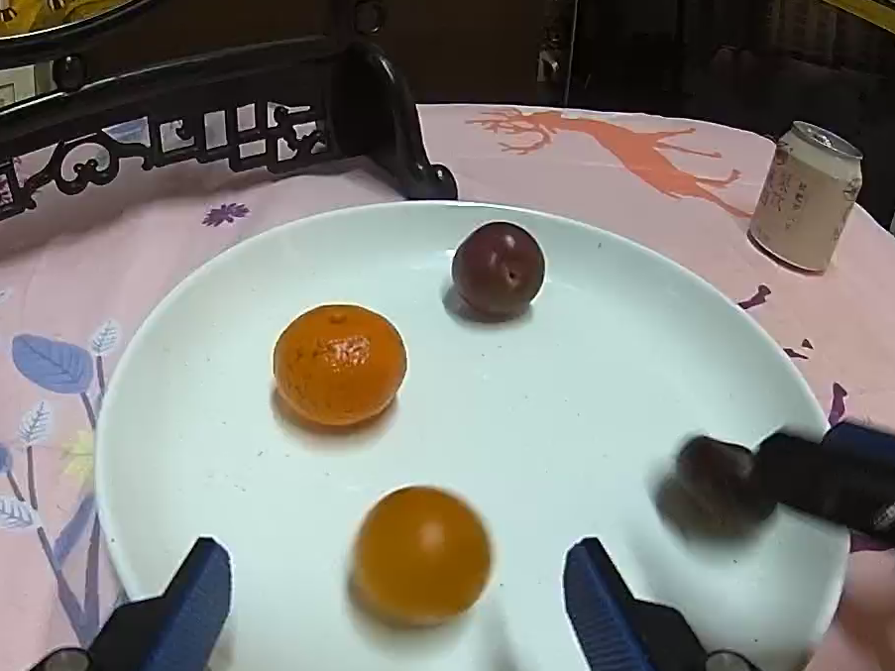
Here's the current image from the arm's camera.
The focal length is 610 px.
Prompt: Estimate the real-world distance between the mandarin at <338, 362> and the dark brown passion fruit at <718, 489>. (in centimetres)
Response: approximately 13.0 cm

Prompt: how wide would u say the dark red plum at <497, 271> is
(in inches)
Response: approximately 1.6 in

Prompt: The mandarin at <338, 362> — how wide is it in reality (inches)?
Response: approximately 1.8 in

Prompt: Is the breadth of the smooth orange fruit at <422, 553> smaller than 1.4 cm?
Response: no

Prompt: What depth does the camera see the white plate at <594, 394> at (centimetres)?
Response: approximately 23.7 cm

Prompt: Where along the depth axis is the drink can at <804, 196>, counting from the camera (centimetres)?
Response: approximately 30.9 cm

